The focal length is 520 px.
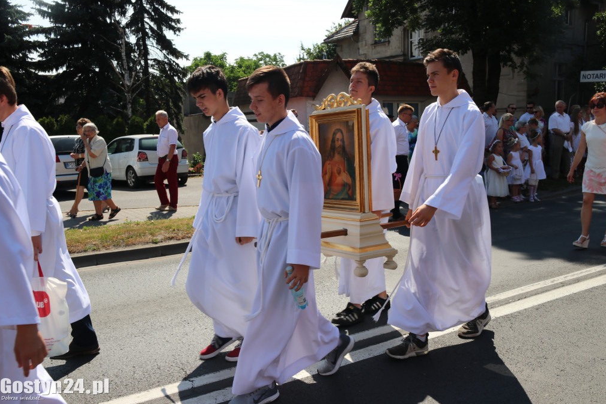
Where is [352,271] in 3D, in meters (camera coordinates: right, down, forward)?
(0.45, 0.64, 4.79)

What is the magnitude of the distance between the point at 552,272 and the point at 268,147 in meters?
4.50

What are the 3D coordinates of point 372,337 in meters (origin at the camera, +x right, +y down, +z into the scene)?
(0.58, 1.13, 4.36)

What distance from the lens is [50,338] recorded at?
2.90 m

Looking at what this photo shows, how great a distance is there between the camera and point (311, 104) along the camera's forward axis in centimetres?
1803

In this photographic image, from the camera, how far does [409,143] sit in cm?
1105

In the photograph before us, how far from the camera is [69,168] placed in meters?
15.3

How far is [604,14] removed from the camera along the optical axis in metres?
24.1

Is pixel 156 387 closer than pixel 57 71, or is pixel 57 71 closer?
pixel 156 387

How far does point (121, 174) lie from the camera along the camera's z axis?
17.3 meters

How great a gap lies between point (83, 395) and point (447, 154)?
314 cm

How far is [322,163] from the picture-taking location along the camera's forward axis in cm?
399

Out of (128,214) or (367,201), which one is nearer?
(367,201)

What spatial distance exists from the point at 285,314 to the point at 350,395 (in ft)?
2.39

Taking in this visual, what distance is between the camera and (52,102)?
32.8 metres

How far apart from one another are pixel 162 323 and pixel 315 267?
2326mm

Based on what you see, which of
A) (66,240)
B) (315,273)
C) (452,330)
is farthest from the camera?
(66,240)

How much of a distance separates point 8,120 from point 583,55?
2968 cm

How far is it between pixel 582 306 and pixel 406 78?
56.2 feet

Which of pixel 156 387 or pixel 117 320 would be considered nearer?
pixel 156 387

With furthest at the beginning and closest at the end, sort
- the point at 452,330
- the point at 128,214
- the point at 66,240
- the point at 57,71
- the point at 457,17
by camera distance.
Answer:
the point at 57,71
the point at 457,17
the point at 128,214
the point at 66,240
the point at 452,330

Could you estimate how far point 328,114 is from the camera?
3.86 meters

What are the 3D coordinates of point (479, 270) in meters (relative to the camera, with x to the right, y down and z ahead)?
(1.40, 0.55, 4.15)
